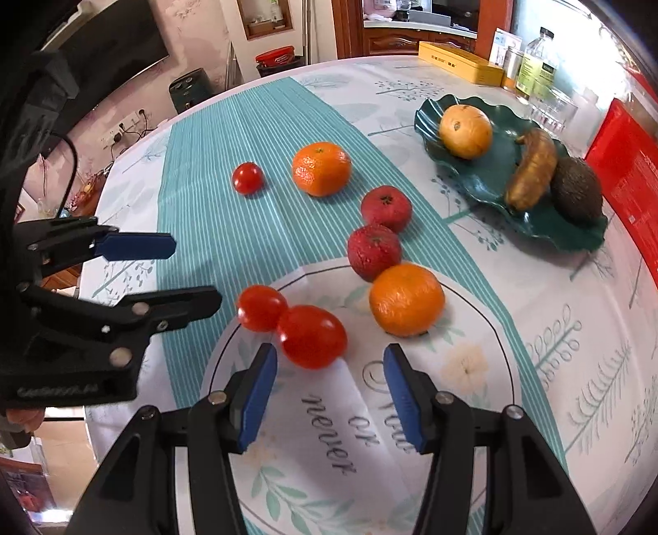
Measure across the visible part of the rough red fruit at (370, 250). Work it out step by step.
Physical size ≈ 3.3 cm
Endpoints: (350, 264), (396, 234)
Apparent size = √((396 − 350)² + (264 − 234)²) = 55 px
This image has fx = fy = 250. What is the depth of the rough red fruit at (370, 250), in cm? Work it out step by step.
Distance = focal length × physical size ÷ apparent size = 250 × 3.3 ÷ 55 = 15.0 cm
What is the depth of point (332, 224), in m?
0.18
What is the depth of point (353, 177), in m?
0.20
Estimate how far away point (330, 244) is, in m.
0.17
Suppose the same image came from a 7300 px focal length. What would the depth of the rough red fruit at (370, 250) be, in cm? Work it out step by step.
Distance = focal length × physical size ÷ apparent size = 7300 × 3.3 ÷ 55 = 438.0 cm
